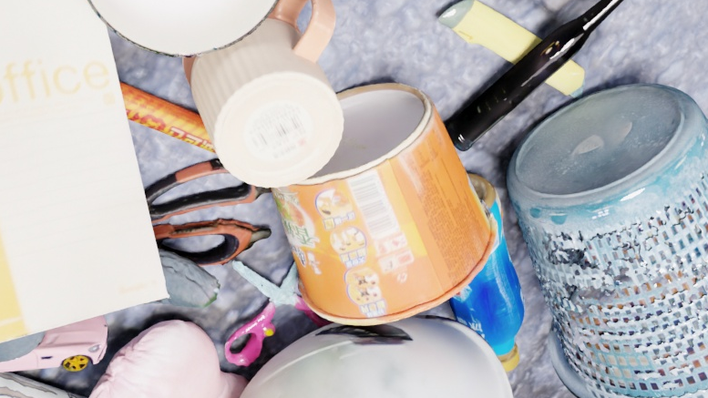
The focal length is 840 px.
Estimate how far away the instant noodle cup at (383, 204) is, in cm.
58.1
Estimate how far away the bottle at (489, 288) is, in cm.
72.4
